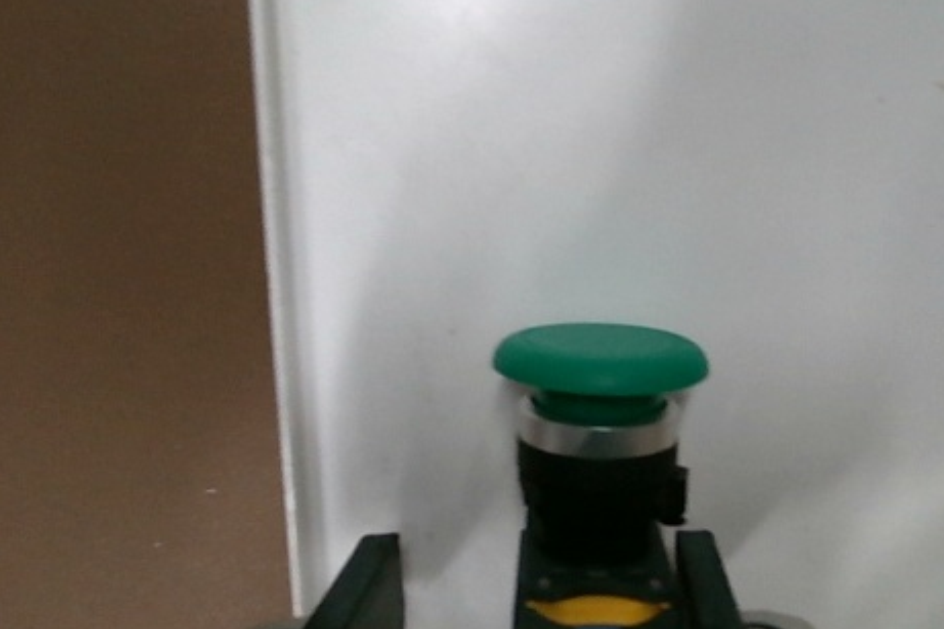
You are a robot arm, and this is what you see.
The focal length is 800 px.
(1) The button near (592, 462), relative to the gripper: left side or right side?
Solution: Right for the button near (592, 462).
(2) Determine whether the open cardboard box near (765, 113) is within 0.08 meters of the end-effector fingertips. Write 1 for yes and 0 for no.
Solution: I can't see the open cardboard box here.
